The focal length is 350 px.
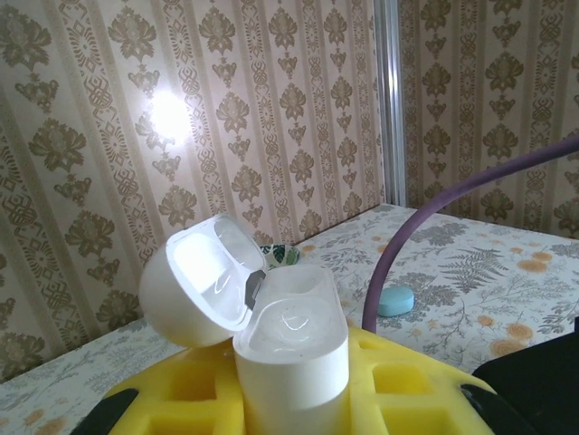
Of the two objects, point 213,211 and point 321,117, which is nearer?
point 213,211

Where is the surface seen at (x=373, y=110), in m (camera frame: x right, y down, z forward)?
(0.200, -0.267, 0.872)

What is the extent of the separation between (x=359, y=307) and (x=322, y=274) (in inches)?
18.17

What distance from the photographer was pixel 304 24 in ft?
2.31

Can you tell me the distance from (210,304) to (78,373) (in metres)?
0.54

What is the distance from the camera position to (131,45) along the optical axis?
0.52 meters

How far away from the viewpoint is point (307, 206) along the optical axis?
79.6 cm

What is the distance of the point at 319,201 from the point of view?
0.82m

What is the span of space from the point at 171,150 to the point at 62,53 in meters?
0.19

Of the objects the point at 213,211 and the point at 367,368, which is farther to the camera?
the point at 213,211

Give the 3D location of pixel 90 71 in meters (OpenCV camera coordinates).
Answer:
(-0.288, -0.209, 0.498)

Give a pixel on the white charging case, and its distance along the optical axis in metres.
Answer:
(294, 349), 0.059 metres

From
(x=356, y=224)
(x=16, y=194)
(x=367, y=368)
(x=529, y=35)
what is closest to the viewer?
(x=367, y=368)

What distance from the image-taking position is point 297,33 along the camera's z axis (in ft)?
2.29

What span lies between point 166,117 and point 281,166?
0.25 metres

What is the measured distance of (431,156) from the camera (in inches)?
33.65

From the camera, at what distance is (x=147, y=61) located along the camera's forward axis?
54.0 cm

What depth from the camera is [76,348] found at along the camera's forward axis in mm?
549
